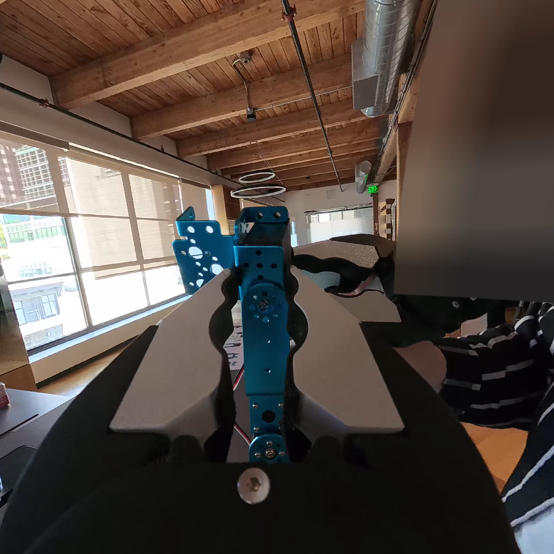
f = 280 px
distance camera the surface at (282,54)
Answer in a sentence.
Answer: Its depth is about 11.0 ft.
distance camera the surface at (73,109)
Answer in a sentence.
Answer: Its depth is about 11.4 ft.
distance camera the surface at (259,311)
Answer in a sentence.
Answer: Its depth is about 0.5 ft.
